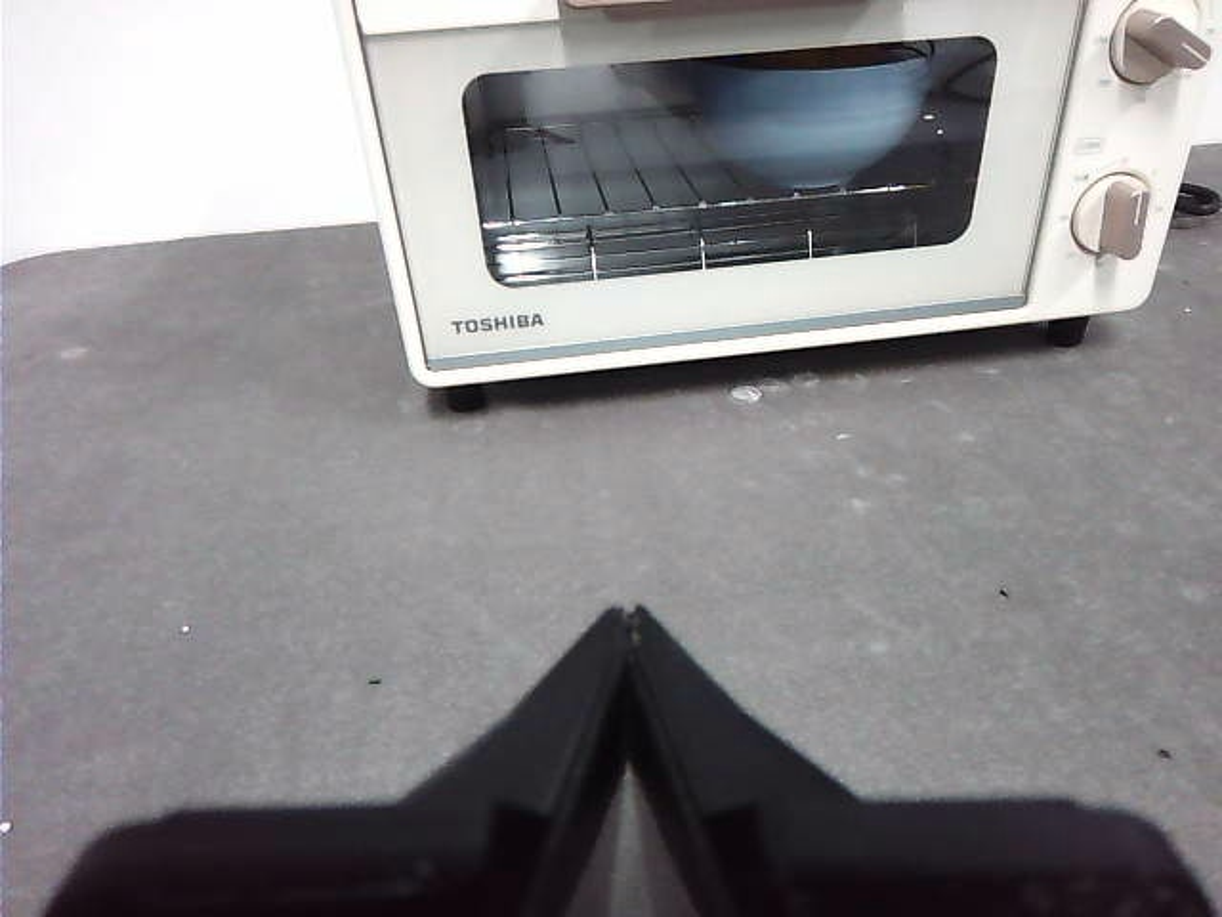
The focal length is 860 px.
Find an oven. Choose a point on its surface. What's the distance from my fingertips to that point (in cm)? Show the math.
Where the fingertips would meet: at (632, 668), depth ≈ 12.3 cm
Oven: at (745, 285), depth ≈ 39.7 cm
Forward = object depth - fingertip depth = 39.7 - 12.3 = 27.4 cm
Right of the fingertips ≈ 5.4 cm
Down from the fingertips ≈ -10.9 cm
Distance = sqrt(forward^2 + right^2 + down^2) = sqrt(27.4^2 + 5.4^2 + (-10.9)^2) = 30.0 cm
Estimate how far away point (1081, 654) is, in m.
0.274
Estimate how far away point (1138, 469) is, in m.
0.357
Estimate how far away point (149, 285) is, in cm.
59.4
